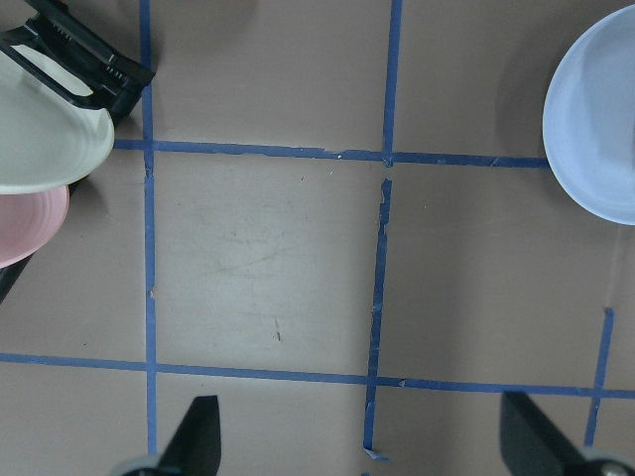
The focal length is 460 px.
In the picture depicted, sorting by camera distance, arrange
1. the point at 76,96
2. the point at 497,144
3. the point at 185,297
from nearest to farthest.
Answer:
the point at 76,96
the point at 497,144
the point at 185,297

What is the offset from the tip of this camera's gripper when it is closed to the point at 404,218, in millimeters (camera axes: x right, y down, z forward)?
(73, -79, 307)

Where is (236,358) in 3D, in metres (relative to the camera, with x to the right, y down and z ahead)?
(-0.091, 0.129, 0.499)

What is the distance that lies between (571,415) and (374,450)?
21.6cm

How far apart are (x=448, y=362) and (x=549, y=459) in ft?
1.292

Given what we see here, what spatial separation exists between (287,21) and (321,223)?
197 mm

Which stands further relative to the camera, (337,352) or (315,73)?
(337,352)

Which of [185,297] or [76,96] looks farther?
[185,297]

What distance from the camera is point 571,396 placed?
493 millimetres

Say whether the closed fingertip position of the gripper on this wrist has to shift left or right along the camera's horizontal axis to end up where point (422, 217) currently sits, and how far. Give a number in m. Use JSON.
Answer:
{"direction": "right", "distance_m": 0.091}

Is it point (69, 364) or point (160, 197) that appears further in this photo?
point (69, 364)

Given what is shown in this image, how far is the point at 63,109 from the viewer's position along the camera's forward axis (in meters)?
0.428

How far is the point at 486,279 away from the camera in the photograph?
475 mm

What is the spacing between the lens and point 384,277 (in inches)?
18.83

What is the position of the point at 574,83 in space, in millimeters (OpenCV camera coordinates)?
(241, -148, 435)

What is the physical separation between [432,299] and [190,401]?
28.7 cm

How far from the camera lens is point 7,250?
1.262ft

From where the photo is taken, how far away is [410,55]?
440 millimetres

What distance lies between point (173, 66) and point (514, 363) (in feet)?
1.519

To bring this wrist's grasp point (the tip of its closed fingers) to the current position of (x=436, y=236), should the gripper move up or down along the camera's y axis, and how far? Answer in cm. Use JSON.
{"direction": "up", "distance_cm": 6.1}

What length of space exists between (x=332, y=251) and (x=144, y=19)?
29.0 cm

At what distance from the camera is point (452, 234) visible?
468 mm

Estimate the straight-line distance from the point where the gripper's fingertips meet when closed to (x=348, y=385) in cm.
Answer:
35.5

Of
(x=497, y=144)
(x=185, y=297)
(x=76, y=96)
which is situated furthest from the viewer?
(x=185, y=297)

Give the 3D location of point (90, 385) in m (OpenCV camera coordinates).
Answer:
(-0.255, 0.162, 0.511)

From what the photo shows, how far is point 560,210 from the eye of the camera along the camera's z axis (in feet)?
1.512

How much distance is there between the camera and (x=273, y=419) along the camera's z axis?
0.510 m
